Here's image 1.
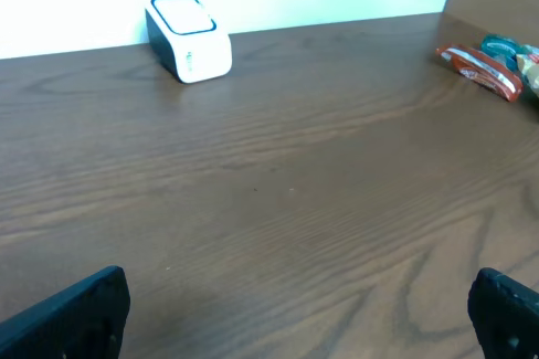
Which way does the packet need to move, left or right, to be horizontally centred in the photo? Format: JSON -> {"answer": "left"}
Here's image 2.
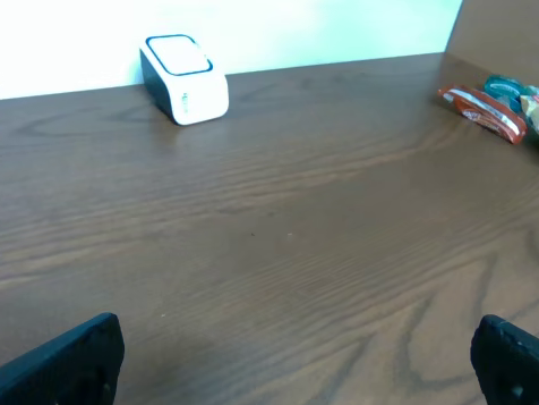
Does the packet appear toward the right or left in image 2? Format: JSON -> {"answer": "right"}
